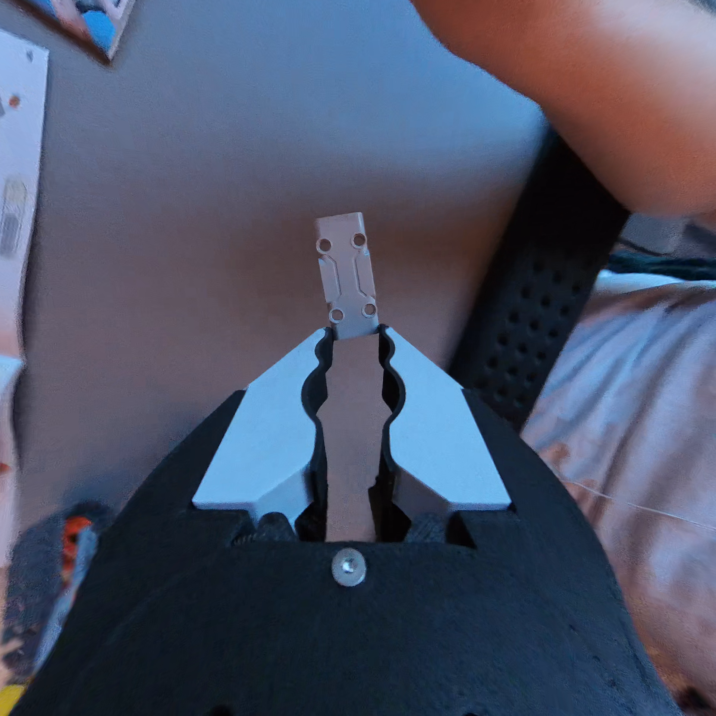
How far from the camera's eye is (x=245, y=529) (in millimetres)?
62

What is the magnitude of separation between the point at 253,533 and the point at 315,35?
272mm

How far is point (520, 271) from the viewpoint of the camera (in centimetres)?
24.5

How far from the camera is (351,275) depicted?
14.1 cm

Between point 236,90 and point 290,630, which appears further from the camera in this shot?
point 236,90

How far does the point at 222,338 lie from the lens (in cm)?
23.1

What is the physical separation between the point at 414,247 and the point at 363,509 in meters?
0.26

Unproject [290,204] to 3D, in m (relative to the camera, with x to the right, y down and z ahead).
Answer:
(-0.048, -0.110, 0.215)

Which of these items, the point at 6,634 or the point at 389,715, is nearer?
the point at 389,715

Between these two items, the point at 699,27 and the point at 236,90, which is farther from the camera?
the point at 236,90

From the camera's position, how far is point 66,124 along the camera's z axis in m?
0.18

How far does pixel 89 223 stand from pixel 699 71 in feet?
1.14

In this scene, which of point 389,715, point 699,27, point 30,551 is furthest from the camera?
point 30,551

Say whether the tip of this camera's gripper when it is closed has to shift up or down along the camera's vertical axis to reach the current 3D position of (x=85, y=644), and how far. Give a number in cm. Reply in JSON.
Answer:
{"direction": "down", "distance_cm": 5.8}

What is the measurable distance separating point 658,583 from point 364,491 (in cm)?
24.2

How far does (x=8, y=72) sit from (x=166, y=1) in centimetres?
9.5

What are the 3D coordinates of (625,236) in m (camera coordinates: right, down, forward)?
(0.351, -0.159, 0.394)

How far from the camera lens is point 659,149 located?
17.5 centimetres

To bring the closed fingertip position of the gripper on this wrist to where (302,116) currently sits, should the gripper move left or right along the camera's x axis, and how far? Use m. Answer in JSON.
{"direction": "left", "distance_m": 0.036}

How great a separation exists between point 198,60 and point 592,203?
0.969 ft

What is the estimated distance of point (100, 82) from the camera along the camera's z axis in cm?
17.5

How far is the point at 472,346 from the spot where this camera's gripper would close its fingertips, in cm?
14.8

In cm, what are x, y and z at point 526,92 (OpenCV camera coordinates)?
(8.8, -13.9, 15.7)

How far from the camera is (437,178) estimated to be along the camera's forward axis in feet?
0.76

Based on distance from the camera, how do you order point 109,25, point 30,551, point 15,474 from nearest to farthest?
point 109,25
point 30,551
point 15,474

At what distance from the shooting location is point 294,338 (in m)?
0.24

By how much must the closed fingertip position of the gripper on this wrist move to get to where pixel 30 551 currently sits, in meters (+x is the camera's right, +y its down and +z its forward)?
(-0.223, 0.147, 0.052)
